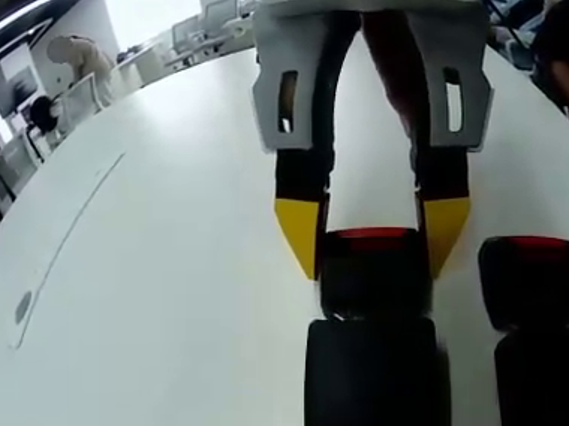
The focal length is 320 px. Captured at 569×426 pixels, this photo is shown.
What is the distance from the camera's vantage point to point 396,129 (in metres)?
0.27

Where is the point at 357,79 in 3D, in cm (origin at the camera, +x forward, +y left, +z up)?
(37.7, -8.1, 17.4)

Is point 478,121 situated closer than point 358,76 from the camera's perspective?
Yes

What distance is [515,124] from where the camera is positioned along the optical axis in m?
0.25

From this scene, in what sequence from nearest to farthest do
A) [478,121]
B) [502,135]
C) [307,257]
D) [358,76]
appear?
[478,121], [307,257], [502,135], [358,76]

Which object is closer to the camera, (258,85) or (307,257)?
(258,85)

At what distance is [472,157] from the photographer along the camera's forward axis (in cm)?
22.1

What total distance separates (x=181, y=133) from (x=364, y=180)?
0.26 meters

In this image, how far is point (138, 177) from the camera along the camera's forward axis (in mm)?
342

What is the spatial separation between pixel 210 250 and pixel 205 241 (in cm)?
1.1

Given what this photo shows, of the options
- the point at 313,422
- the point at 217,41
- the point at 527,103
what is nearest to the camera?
the point at 313,422

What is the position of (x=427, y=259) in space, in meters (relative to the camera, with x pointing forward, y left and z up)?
(0.146, -0.071, -0.022)

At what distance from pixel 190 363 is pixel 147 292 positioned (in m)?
0.07

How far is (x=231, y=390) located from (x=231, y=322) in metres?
0.04

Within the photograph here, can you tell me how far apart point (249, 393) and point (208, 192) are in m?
0.17

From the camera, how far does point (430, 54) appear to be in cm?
10.9

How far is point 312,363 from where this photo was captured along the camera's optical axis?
0.364ft

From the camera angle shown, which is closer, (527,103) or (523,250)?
(523,250)

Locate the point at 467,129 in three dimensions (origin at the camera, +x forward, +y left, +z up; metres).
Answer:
(0.117, -0.074, 0.040)

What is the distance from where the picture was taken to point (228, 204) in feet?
0.82

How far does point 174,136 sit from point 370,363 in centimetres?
36.9

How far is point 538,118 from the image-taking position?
251mm

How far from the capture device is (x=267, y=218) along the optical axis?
0.735 ft
